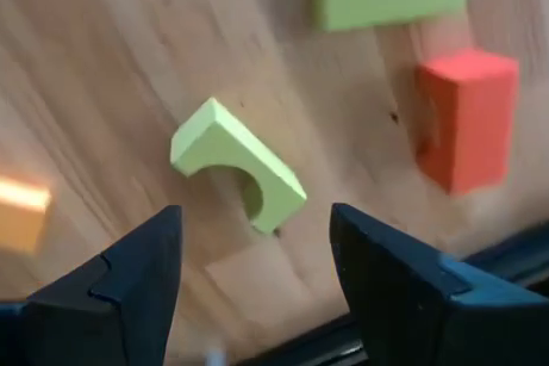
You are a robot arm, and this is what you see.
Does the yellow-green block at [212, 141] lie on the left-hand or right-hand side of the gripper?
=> left
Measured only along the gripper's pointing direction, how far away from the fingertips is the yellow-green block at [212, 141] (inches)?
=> 2
